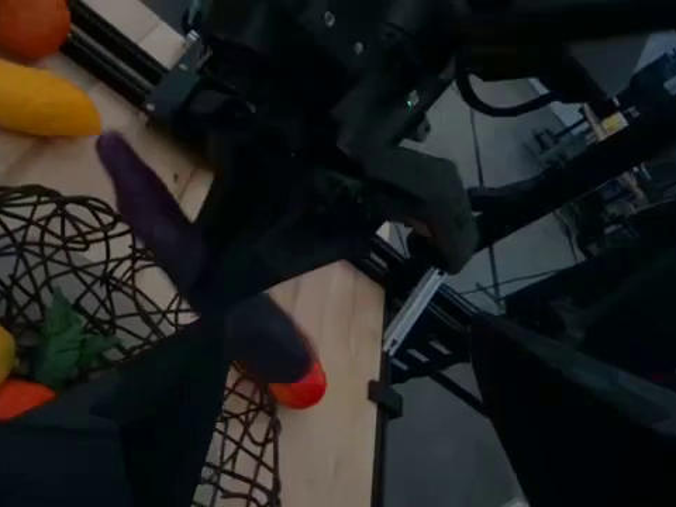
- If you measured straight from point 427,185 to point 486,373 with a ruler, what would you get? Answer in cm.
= 8.2
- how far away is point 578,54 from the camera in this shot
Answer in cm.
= 17.7
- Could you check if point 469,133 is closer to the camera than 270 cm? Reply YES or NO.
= NO
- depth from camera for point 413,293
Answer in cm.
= 66.7
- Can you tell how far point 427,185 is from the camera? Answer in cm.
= 16.6
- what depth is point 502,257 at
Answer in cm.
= 348.2
